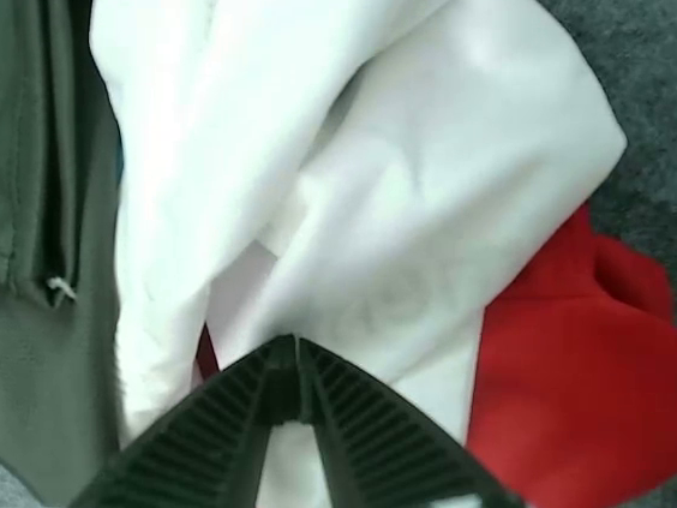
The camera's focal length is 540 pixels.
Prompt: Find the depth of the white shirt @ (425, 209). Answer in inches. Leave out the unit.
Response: 4.9

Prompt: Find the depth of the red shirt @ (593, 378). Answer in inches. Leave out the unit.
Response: 5.7

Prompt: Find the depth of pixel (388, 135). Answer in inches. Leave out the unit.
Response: 4.8

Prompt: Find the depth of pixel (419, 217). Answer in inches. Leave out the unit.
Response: 4.9

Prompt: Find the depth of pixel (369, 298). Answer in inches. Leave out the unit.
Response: 5.3

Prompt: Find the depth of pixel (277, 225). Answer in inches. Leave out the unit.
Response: 4.9

